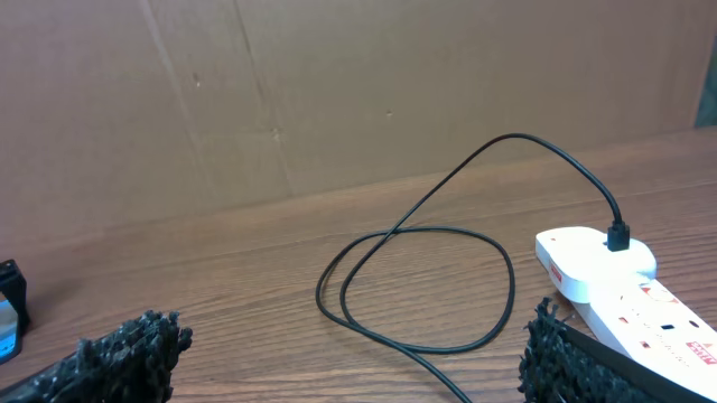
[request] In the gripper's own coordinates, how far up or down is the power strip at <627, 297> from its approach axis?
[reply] Down 4 inches.
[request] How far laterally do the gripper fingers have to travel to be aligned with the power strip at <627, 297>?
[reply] Right 8 inches.
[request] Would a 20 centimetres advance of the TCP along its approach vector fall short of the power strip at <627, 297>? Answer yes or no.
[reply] No.
